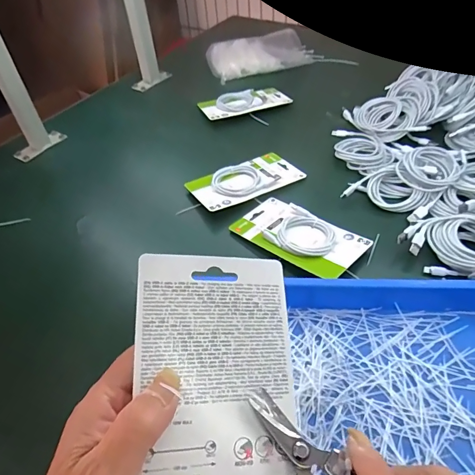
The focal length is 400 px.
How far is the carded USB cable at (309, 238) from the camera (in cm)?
55.0
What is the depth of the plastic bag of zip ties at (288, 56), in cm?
94.3
